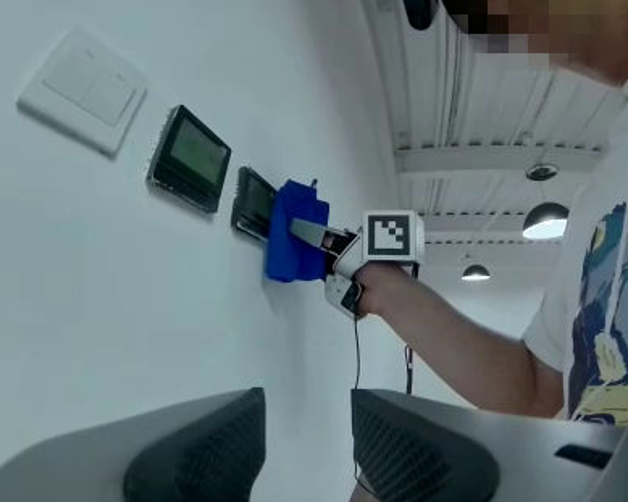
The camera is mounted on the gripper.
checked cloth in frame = No.
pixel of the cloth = 294,234
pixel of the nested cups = Not in view.
